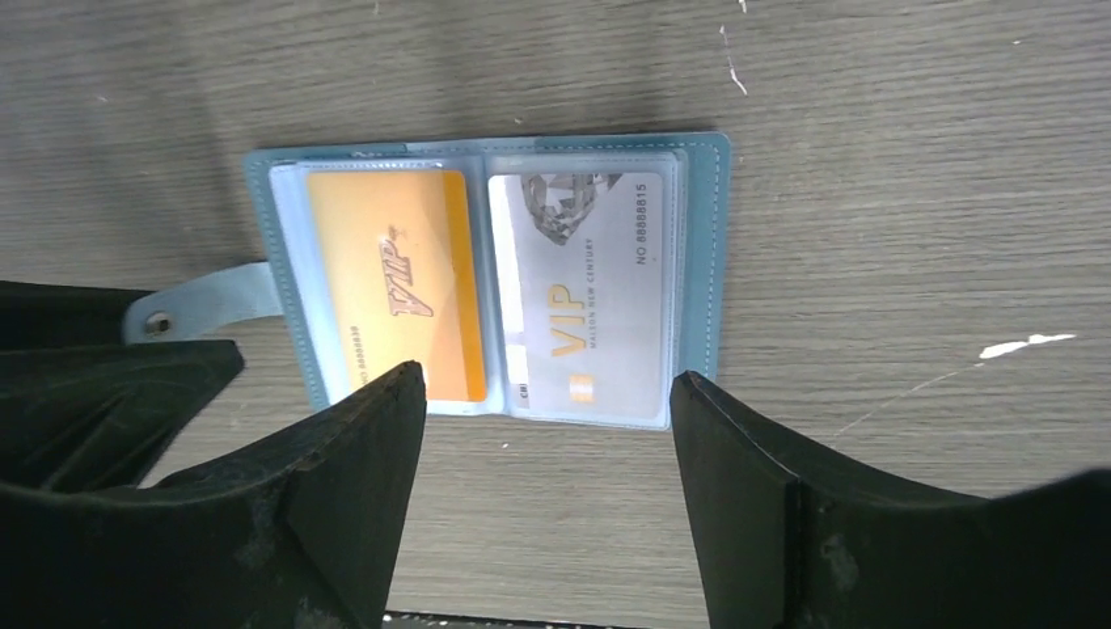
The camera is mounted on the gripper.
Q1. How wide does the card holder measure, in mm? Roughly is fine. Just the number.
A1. 97

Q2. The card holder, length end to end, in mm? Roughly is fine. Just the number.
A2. 158

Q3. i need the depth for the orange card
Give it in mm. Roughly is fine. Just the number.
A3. 186

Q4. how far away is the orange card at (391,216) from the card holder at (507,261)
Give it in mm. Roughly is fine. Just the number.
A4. 41

